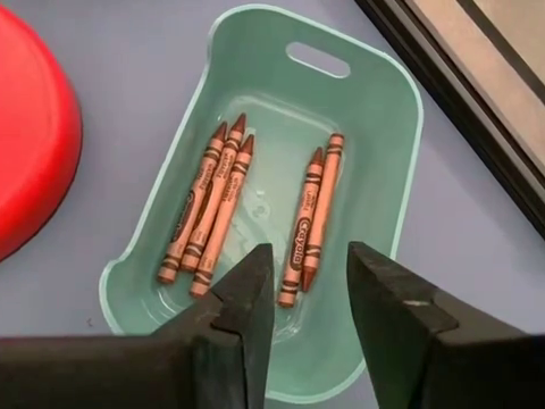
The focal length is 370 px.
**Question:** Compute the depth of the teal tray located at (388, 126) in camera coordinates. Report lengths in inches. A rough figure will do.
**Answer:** 7

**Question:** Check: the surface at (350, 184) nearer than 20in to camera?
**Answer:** Yes

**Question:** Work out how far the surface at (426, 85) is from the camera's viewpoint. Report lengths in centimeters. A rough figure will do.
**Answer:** 25

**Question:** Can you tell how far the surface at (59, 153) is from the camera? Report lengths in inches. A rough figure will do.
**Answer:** 7

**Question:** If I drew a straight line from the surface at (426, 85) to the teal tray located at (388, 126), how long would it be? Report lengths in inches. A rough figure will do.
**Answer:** 3

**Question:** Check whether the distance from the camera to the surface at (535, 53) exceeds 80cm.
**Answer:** Yes

